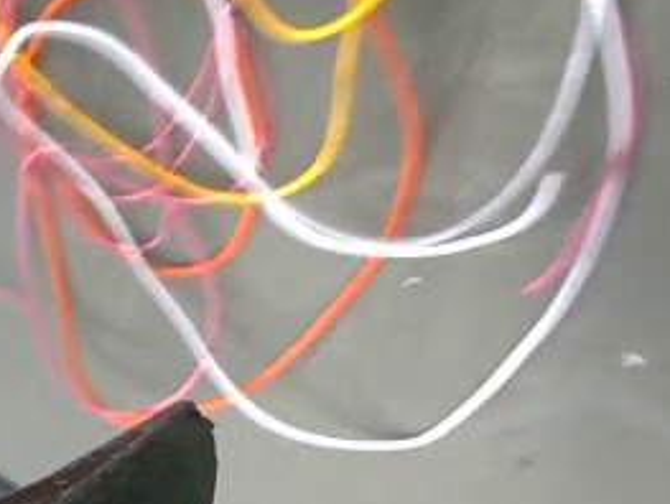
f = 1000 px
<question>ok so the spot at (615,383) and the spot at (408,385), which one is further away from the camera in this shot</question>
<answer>The spot at (408,385)</answer>
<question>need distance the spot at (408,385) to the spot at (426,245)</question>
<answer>3.6 cm</answer>
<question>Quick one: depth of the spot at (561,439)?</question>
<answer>21.7 cm</answer>
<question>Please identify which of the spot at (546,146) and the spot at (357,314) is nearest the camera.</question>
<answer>The spot at (546,146)</answer>
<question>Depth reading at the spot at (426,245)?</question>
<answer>22.6 cm</answer>
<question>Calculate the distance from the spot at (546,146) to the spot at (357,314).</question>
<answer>6.7 cm</answer>
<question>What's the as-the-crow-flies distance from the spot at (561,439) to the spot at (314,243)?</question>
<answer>7.6 cm</answer>
